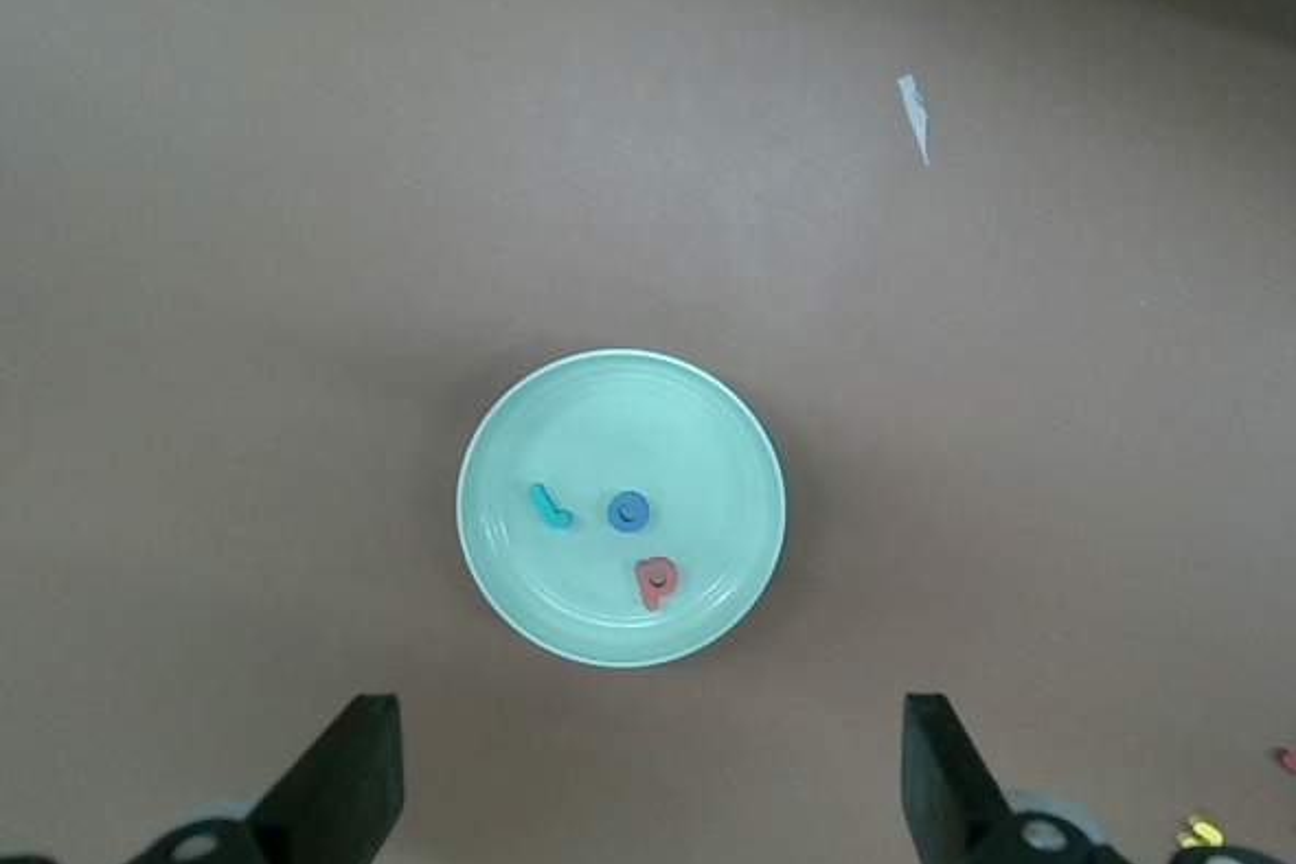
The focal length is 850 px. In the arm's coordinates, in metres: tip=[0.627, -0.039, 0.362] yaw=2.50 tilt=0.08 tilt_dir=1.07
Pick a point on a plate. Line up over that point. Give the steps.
Plate: at (617, 459)
Spot straight below the gripper: (684, 392)
Offset right in the image ~ -0.044 m
Offset up in the image ~ -0.042 m
Image right, in the arm's axes = (cos(yaw), sin(yaw)) = (cos(2.50), sin(2.50)) = (-0.801, 0.598)
Image up, in the arm's axes = (-sin(yaw), cos(yaw)) = (-0.598, -0.801)
Move = offset right * image right + offset up * image up = -0.044 * (-0.801, 0.598) + (-0.042) * (-0.598, -0.801) = (0.060, 0.007) m
Goal = tip + move = (0.627, -0.039) + (0.060, 0.007) = (0.687, -0.032) m
Distance to move = sqrt(0.060**2 + 0.007**2) = 0.060 m
Lined up to begin with (within 0.02 m)? 0.060 >= 0.02, so no
